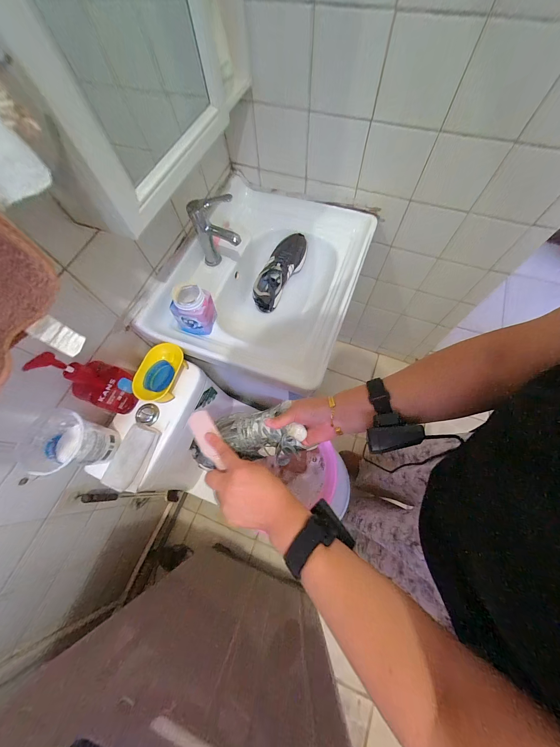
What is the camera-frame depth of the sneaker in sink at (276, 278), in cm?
82.7
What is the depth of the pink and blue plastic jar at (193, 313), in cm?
65.2
